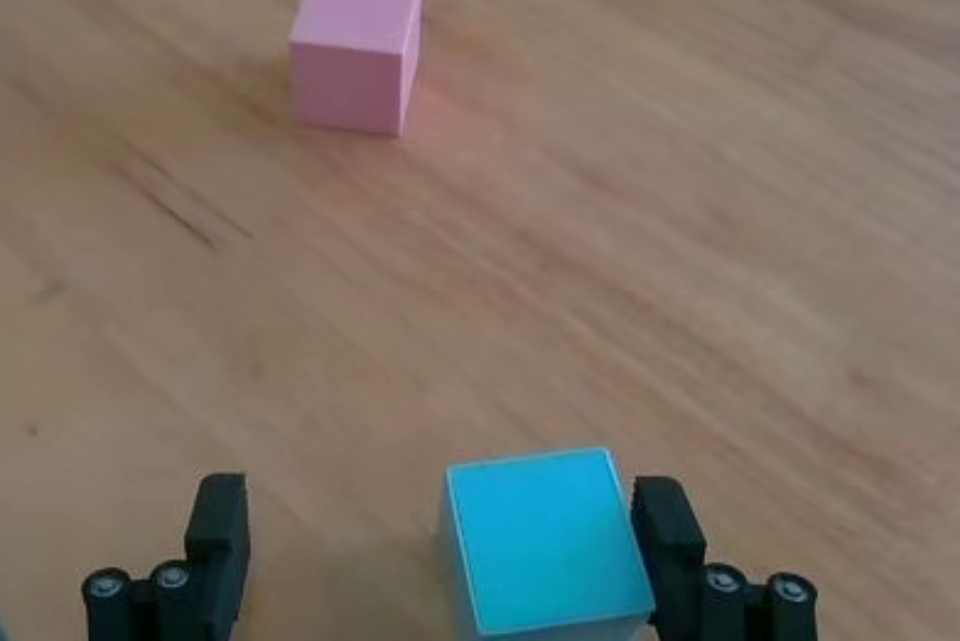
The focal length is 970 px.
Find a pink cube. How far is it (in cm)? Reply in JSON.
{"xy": [359, 18], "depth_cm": 24.8}
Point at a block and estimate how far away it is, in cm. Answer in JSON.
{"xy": [551, 593], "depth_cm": 15.5}
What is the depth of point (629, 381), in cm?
21.8
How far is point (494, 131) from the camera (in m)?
0.266
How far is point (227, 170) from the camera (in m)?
0.256
